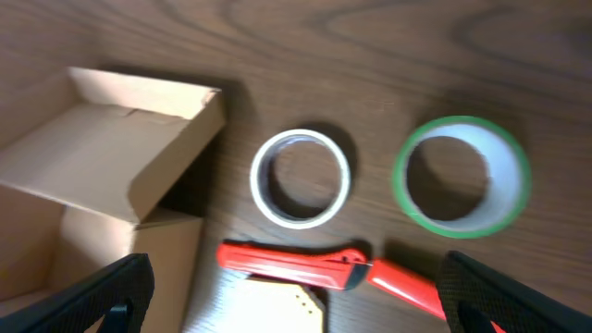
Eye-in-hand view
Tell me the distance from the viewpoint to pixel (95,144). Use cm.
30.5 cm

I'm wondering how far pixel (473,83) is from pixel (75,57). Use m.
0.459 m

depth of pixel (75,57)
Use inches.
15.0 in

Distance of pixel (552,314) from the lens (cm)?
6.0 cm

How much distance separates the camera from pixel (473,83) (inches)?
10.4 in

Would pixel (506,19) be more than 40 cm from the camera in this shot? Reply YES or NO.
NO

